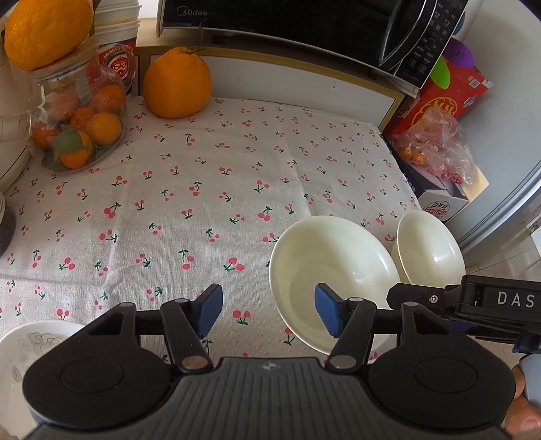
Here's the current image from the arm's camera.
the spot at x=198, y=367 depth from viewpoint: 2.2 in
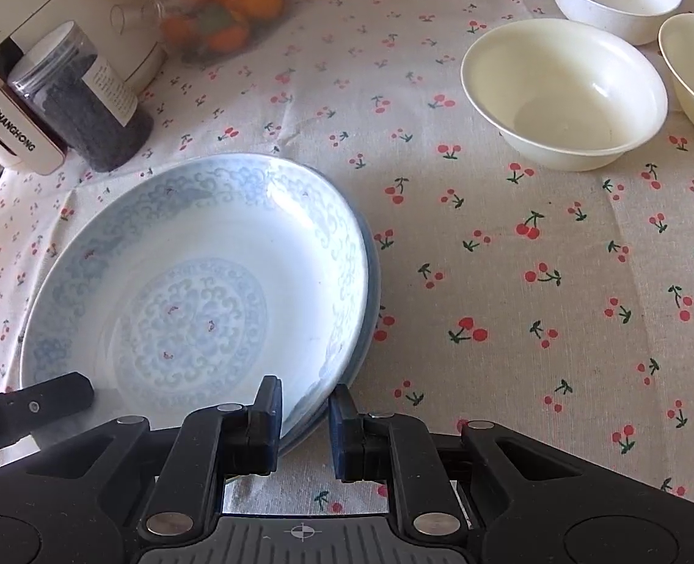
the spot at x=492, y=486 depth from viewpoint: 2.7 in
